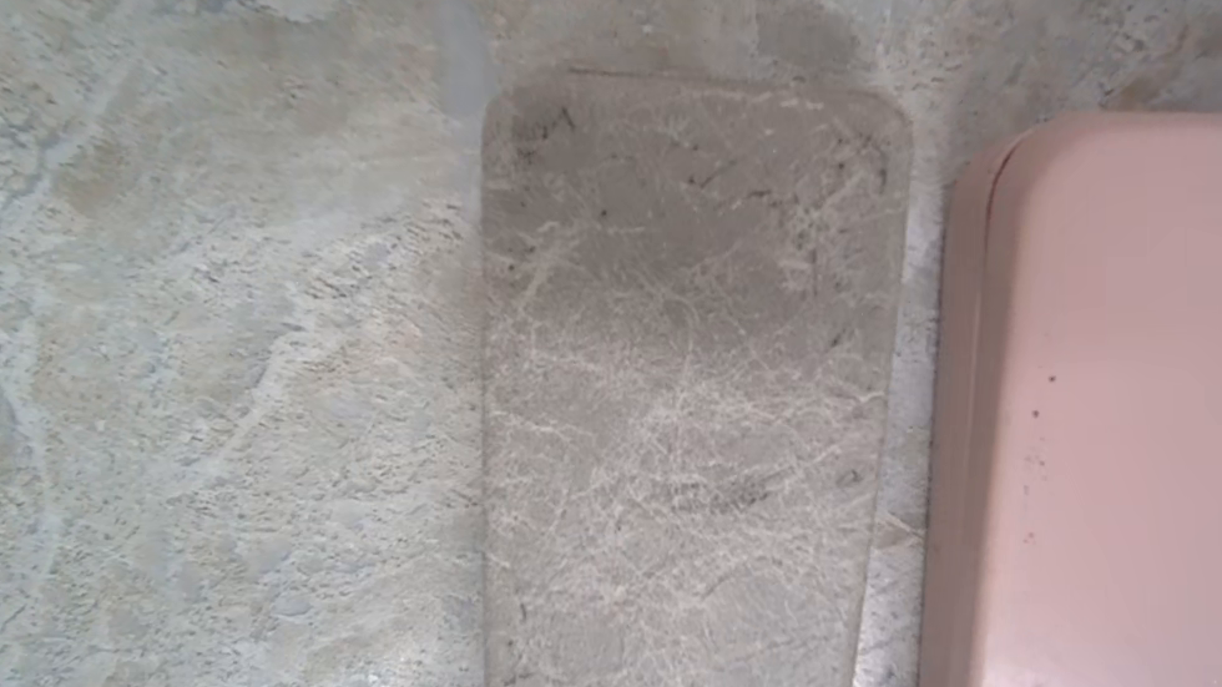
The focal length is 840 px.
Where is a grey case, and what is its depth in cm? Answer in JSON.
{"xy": [680, 544], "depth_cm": 13.9}
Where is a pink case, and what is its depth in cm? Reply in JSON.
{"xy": [1160, 519], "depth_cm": 13.5}
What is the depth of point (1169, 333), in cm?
12.7
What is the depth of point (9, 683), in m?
0.18
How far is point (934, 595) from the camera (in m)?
0.17
